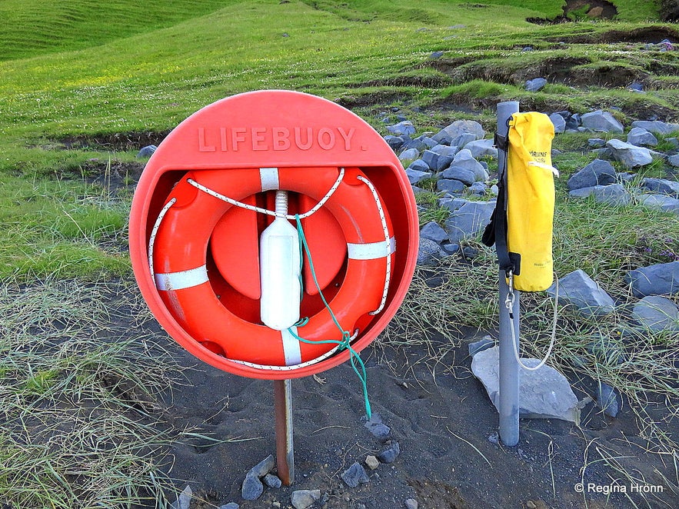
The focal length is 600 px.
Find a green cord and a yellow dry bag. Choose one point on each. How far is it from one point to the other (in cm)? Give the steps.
Green cord: at (343, 332), depth ≈ 185.2 cm
Yellow dry bag: at (525, 202), depth ≈ 183.2 cm
Gap in the image plane ≈ 68.0 cm
Depth gap = 185.2 - 183.2 = 2.0 cm
Straight-line distance = √(gap in the image plane² + depth gap²) = √(68.0² + 2.0²) = 68.0 cm
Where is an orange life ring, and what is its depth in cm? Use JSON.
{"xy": [216, 315], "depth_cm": 181.6}
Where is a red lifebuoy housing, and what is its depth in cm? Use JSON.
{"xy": [231, 240], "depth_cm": 187.1}
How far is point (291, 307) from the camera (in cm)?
183.9
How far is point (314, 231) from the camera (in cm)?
191.8
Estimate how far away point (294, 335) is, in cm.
183.6
